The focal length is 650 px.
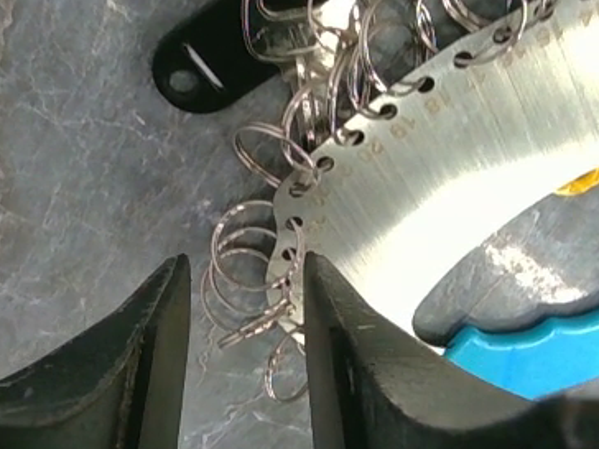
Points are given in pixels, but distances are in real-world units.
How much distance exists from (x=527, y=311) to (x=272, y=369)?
0.076 meters

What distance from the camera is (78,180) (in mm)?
157

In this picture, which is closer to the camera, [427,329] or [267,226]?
[267,226]

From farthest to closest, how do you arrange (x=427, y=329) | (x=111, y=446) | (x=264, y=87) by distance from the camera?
(x=427, y=329)
(x=264, y=87)
(x=111, y=446)

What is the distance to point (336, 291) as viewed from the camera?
11.9 cm

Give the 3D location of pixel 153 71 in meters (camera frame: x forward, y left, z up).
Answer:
(0.141, 0.033, 0.034)

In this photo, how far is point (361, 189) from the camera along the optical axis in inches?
6.27

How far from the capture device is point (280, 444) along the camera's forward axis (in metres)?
0.217

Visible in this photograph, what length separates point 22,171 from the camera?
0.504 feet

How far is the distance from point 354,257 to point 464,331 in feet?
0.159

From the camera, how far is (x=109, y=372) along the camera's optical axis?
7.9 centimetres

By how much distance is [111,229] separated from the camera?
6.51 inches

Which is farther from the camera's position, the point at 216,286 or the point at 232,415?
the point at 232,415

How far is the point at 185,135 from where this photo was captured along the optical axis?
0.501 feet

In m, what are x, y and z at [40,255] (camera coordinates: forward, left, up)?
(0.168, 0.069, -0.008)

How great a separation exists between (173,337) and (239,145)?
0.058 meters

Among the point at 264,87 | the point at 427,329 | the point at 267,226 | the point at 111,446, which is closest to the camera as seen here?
the point at 111,446

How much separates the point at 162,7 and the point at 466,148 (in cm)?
7.9

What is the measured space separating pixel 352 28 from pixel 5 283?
0.373ft

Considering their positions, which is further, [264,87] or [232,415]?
[232,415]

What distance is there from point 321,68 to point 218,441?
0.427ft

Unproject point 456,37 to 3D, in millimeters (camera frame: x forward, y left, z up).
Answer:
(145, -35, 42)

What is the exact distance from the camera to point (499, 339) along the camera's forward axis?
0.195 meters
